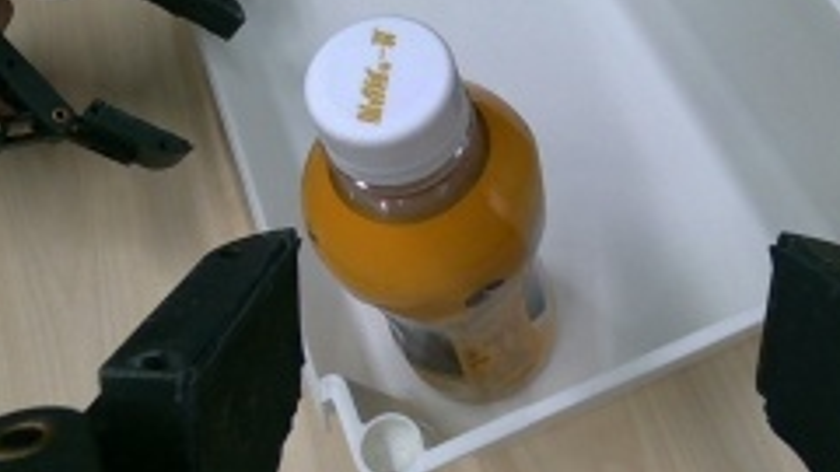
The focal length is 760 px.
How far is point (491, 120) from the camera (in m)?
0.17
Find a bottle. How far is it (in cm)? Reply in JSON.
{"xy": [425, 197], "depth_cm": 15.8}
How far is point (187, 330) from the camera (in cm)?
7.4
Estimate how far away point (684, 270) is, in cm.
29.1
